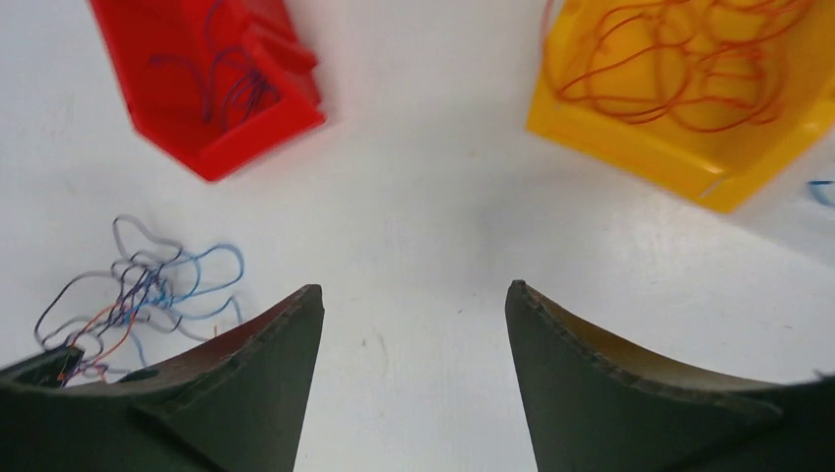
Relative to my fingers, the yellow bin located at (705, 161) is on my right.
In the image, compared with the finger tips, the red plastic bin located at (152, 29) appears higher.
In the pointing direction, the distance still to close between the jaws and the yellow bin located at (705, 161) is 8.6cm.
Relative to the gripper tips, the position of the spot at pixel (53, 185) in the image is higher.
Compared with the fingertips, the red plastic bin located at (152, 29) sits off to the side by 20.8cm to the left.
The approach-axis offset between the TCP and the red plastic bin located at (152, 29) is 25.7cm.
